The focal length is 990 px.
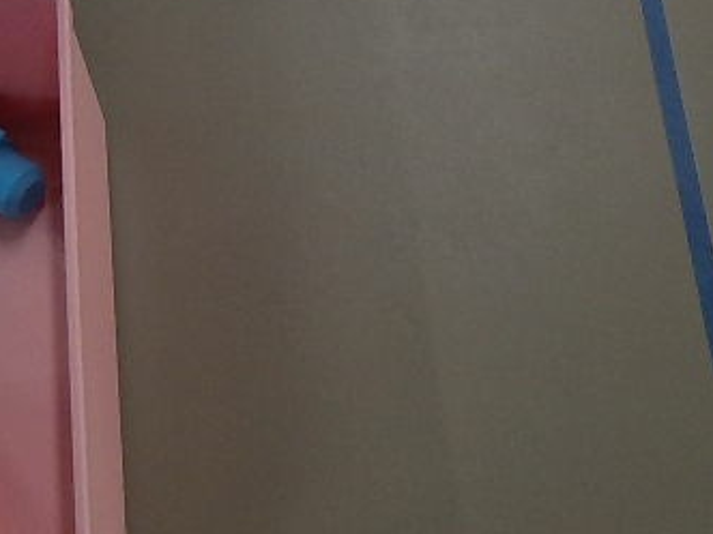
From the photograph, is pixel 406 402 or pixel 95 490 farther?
pixel 406 402

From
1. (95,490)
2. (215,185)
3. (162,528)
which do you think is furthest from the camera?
(215,185)

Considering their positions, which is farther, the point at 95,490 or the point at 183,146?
the point at 183,146

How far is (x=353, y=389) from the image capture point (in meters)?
0.42

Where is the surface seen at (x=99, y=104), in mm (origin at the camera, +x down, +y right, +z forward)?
(-72, -113, 432)

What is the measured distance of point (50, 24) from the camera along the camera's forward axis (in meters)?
0.38

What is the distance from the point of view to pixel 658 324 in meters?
0.43

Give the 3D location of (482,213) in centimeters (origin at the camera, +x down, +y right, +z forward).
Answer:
(-2.4, 5.5, 44.2)

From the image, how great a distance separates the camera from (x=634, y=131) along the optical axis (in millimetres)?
454

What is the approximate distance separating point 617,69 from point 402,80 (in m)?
0.10

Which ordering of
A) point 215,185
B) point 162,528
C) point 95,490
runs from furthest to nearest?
point 215,185 > point 162,528 > point 95,490

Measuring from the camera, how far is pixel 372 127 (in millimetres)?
453

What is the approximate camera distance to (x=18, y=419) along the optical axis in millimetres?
411

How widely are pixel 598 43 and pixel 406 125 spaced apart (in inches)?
3.88

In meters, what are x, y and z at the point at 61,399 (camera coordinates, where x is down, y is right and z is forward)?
(0.056, -0.124, 0.413)

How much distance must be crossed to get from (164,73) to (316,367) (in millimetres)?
156

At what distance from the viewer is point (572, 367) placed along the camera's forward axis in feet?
1.39

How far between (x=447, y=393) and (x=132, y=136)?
0.18 meters

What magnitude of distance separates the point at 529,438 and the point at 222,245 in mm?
154

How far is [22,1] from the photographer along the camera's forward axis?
1.211 feet

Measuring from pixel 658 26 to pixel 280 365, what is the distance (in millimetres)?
237

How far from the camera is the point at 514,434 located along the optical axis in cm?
41.5
